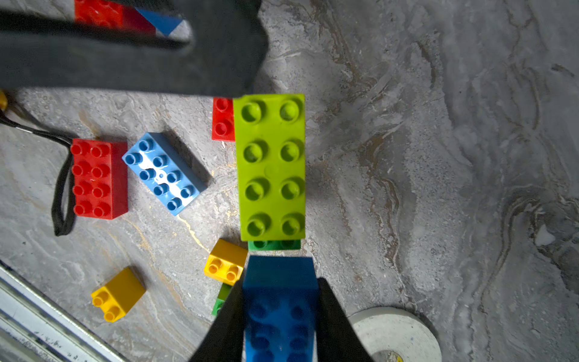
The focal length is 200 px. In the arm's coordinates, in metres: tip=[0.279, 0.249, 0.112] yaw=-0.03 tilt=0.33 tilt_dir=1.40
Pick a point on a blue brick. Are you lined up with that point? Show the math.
Blue brick: at (279, 291)
Spot straight below the gripper: (281, 293)
Error right in the picture: about -0.001 m
Error up in the picture: about 0.008 m
Picture right, in the arm's axes = (cos(yaw), sin(yaw)) = (cos(-0.03), sin(-0.03)) = (1.000, -0.030)
Picture up, in the arm's axes = (-sin(yaw), cos(yaw)) = (0.030, 1.000)
Move = error right * picture right + error up * picture up = -0.001 * (1.000, -0.030) + 0.008 * (0.030, 1.000) = (-0.001, 0.008) m
New position = tip + move = (0.279, 0.249) + (-0.001, 0.008) = (0.278, 0.257) m
Distance to move = sqrt((-0.001)^2 + 0.008^2) = 0.008 m
Lined up (within 0.02 m)? 0.008 < 0.02, so yes
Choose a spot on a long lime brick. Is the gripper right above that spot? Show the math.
Long lime brick: at (270, 166)
Spot straight below the gripper: (281, 293)
Error right in the picture: about -0.006 m
Error up in the picture: about 0.055 m
Picture right, in the arm's axes = (cos(yaw), sin(yaw)) = (cos(-0.03), sin(-0.03)) = (1.000, -0.030)
Picture up, in the arm's axes = (-sin(yaw), cos(yaw)) = (0.030, 1.000)
Move = error right * picture right + error up * picture up = -0.006 * (1.000, -0.030) + 0.055 * (0.030, 1.000) = (-0.004, 0.055) m
New position = tip + move = (0.279, 0.249) + (-0.004, 0.055) = (0.275, 0.304) m
Distance to move = sqrt((-0.004)^2 + 0.055^2) = 0.055 m
Lined up (within 0.02 m)? 0.055 >= 0.02, so no
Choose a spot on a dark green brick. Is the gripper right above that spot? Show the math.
Dark green brick: at (273, 245)
Spot straight below the gripper: (281, 293)
Error right in the picture: about -0.003 m
Error up in the picture: about 0.014 m
Picture right, in the arm's axes = (cos(yaw), sin(yaw)) = (cos(-0.03), sin(-0.03)) = (1.000, -0.030)
Picture up, in the arm's axes = (-sin(yaw), cos(yaw)) = (0.030, 1.000)
Move = error right * picture right + error up * picture up = -0.003 * (1.000, -0.030) + 0.014 * (0.030, 1.000) = (-0.003, 0.014) m
New position = tip + move = (0.279, 0.249) + (-0.003, 0.014) = (0.276, 0.263) m
Distance to move = sqrt((-0.003)^2 + 0.014^2) = 0.014 m
Lined up (within 0.02 m)? 0.014 < 0.02, so yes
